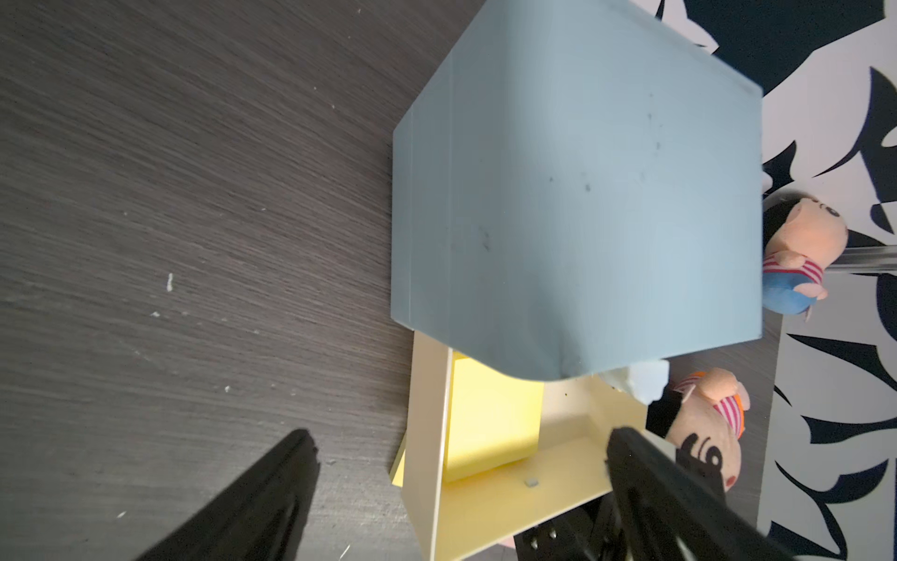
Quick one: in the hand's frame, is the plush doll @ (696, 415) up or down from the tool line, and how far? 170 millimetres down.
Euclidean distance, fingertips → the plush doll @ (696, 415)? About 327 millimetres.
